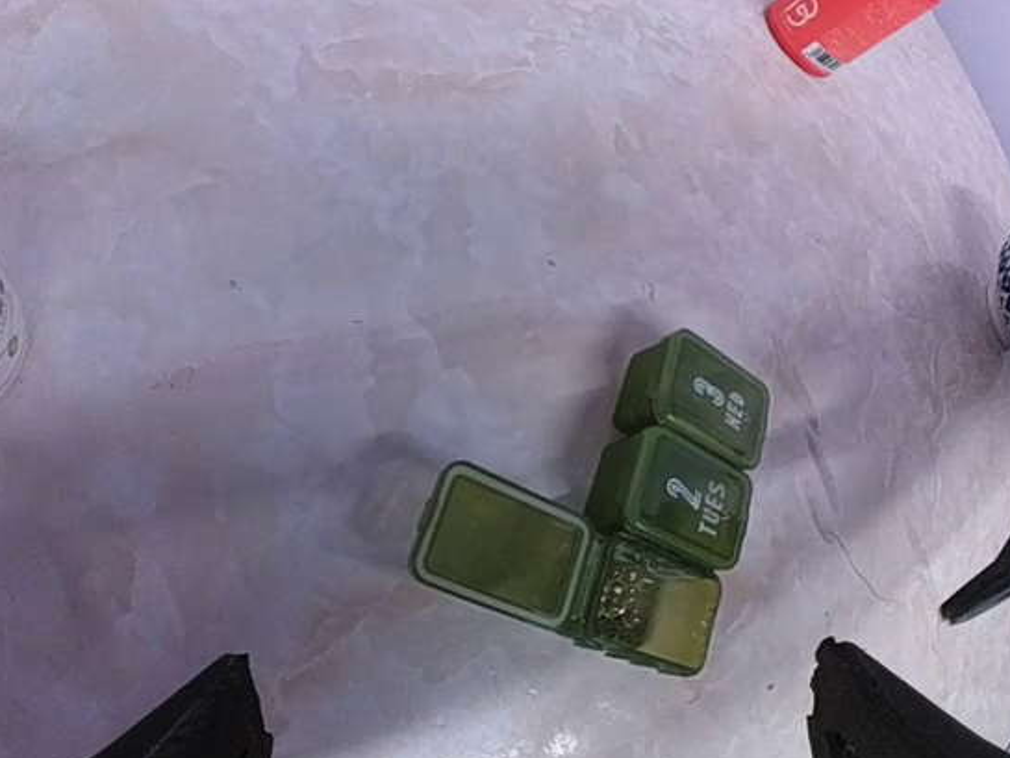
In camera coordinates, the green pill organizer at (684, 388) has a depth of 169 millimeters.
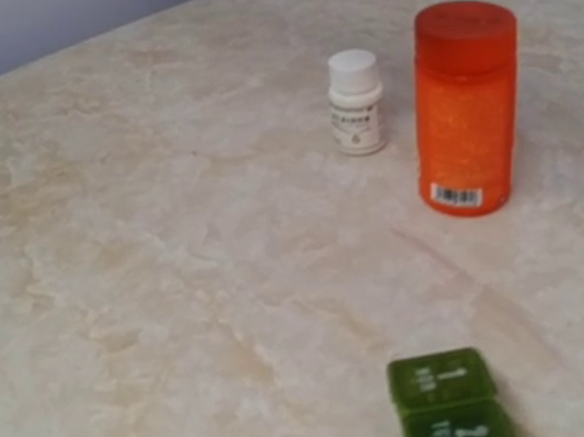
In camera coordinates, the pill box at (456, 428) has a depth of 286 millimeters.
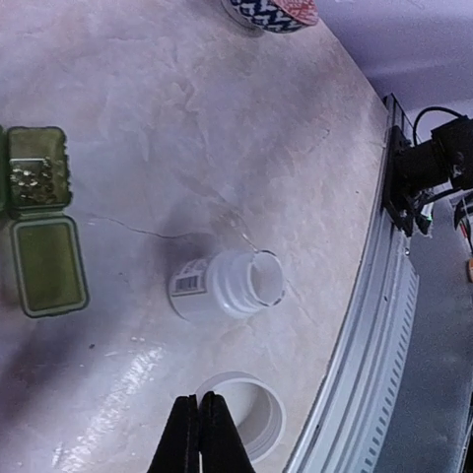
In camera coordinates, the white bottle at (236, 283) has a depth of 146 millimeters.
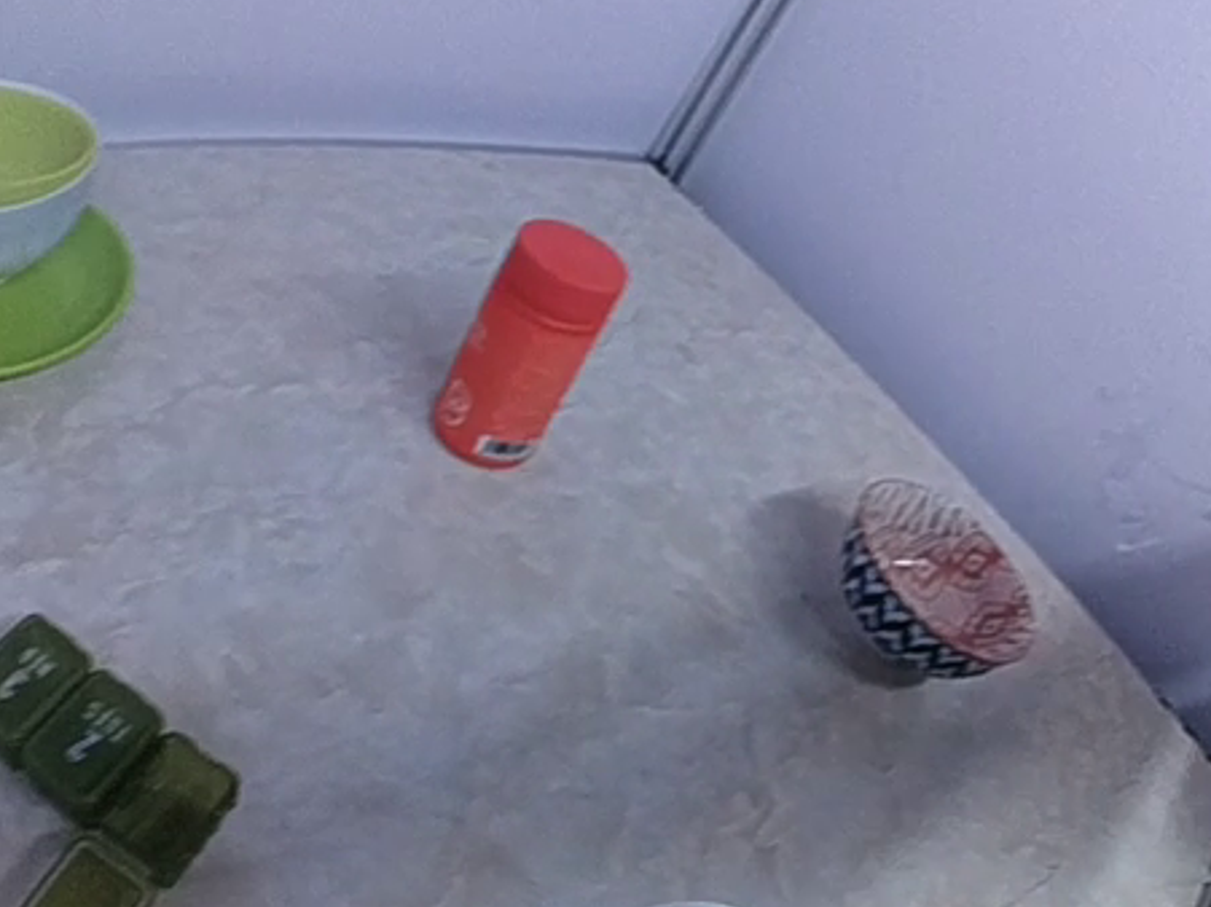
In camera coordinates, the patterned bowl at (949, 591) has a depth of 515 millimeters.
